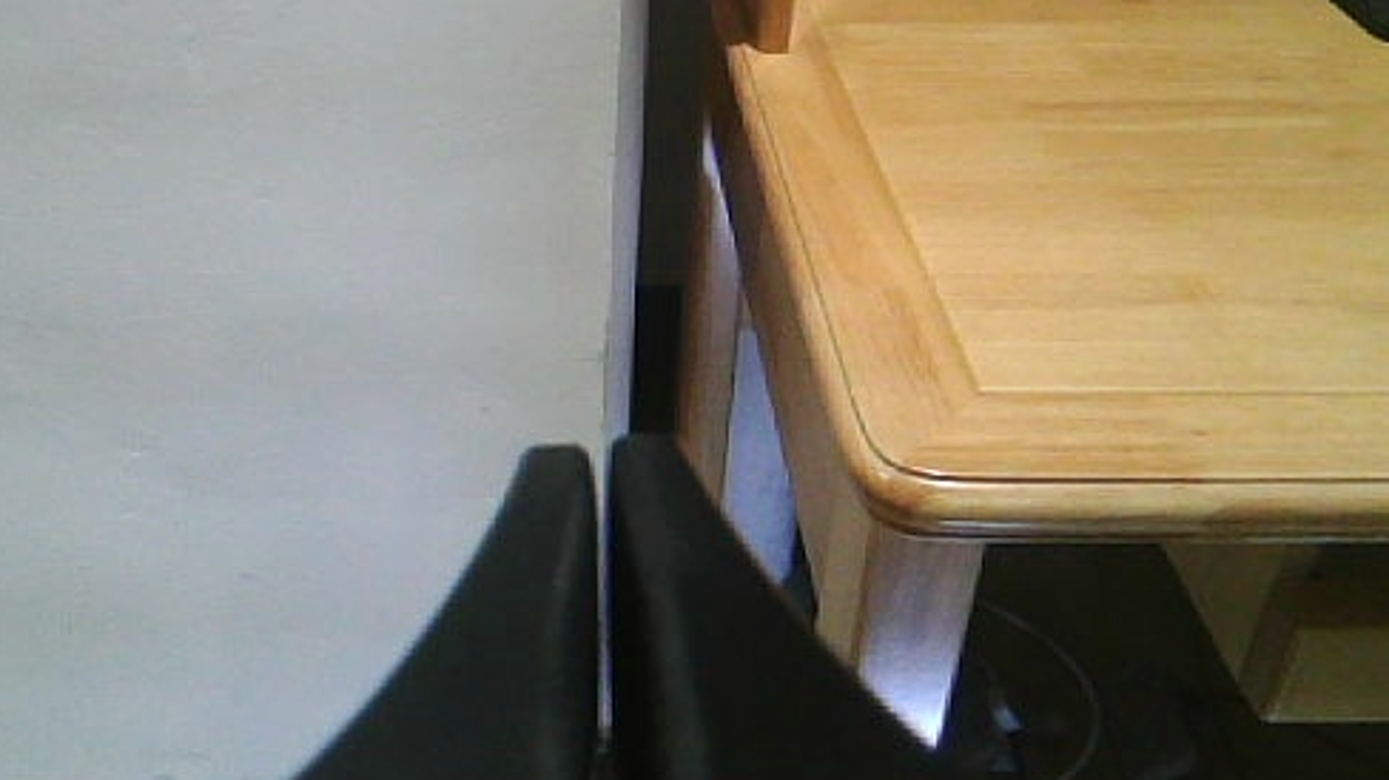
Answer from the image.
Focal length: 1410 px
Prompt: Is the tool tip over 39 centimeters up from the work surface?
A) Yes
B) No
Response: B

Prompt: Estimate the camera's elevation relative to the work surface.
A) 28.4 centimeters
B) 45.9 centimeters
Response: A

